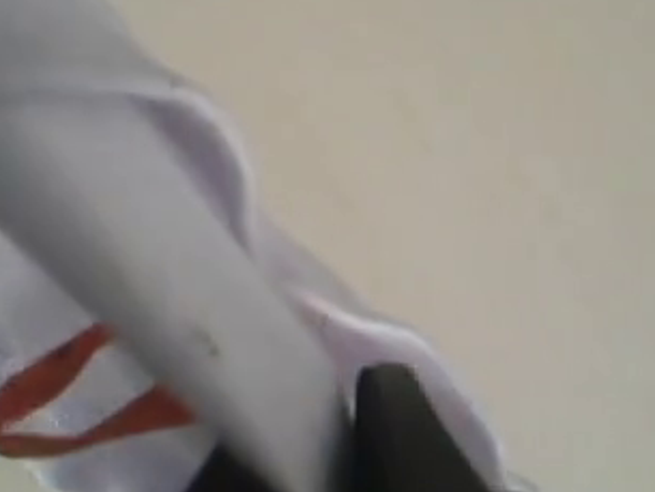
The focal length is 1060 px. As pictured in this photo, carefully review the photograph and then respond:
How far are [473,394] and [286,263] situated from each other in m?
0.092

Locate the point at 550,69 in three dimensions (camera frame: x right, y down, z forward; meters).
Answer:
(0.091, -0.072, 0.428)

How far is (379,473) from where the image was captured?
3.68 inches

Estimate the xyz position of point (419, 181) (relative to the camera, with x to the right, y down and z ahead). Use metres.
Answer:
(0.036, -0.025, 0.412)

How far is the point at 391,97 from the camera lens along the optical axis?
15.88 inches

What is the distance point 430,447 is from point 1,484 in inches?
11.95

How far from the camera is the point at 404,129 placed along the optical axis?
406 millimetres

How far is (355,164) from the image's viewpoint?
0.401 m

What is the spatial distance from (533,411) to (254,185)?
0.515 feet

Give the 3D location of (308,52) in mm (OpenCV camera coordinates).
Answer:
(-7, -72, 390)

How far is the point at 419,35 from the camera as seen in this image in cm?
40.4

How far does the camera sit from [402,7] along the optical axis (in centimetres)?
40.1

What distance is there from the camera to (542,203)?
1.422 ft

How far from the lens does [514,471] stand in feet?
1.430

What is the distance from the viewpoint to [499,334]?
1.419 ft

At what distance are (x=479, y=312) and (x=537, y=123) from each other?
0.080m

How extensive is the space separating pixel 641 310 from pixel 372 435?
37.7 centimetres

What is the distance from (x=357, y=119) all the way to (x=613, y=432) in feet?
0.574
